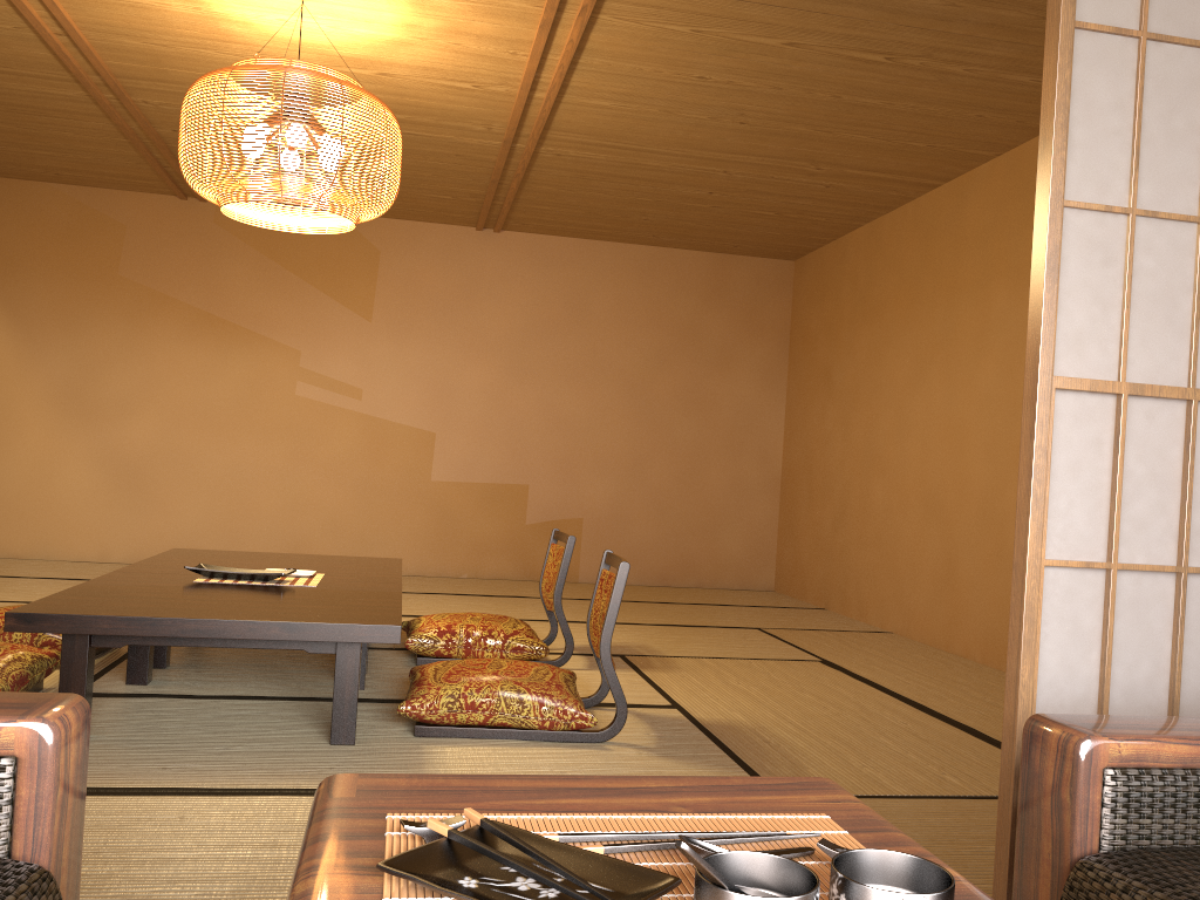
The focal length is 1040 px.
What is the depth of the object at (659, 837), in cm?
86.9
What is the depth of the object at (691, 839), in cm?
86.0
